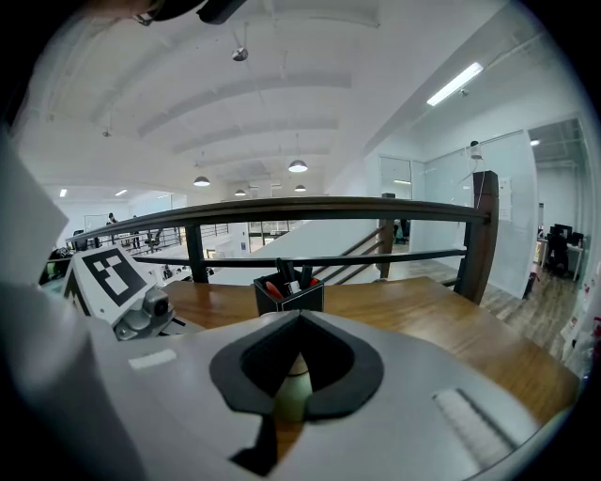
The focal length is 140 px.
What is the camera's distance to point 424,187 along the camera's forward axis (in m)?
2.821

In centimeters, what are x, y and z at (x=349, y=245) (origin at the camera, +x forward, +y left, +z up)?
(218.0, -81.4, -7.6)

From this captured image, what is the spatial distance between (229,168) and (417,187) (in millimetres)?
6840

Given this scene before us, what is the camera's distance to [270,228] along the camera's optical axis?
262.98 inches

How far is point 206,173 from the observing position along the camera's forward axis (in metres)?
5.247

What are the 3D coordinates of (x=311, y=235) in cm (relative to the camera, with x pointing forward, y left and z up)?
(221.8, -19.8, 8.8)

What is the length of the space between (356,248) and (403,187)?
2.535m

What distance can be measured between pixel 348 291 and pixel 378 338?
15.35 inches

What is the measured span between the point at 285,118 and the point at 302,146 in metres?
1.437

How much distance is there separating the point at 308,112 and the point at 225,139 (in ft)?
8.751

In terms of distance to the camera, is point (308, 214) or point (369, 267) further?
point (369, 267)

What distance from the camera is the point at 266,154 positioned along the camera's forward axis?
16.003ft

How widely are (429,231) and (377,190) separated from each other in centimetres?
182.2

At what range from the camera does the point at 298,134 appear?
3.810 metres

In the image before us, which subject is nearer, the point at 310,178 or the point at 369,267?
the point at 369,267

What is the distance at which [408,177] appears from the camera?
115.15 inches

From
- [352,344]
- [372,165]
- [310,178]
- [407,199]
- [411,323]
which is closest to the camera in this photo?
[352,344]

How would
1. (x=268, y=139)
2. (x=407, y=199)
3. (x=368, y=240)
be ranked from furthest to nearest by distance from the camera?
1. (x=268, y=139)
2. (x=368, y=240)
3. (x=407, y=199)

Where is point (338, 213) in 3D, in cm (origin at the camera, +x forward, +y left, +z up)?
(49.0, -14.2, 9.7)

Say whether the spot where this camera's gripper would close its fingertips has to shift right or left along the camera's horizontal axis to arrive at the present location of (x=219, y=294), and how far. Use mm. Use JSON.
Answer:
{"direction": "left", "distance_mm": 258}

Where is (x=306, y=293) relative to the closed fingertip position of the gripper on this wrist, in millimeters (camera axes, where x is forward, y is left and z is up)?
(98, -19, -26)

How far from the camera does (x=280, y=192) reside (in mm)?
6505

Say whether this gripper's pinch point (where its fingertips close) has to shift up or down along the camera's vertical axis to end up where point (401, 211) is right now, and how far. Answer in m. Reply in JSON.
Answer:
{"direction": "up", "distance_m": 0.167}

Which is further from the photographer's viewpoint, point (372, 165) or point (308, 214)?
point (372, 165)

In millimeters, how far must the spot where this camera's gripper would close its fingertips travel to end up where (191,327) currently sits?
129

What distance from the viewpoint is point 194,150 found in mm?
3763

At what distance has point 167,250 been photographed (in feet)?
12.505
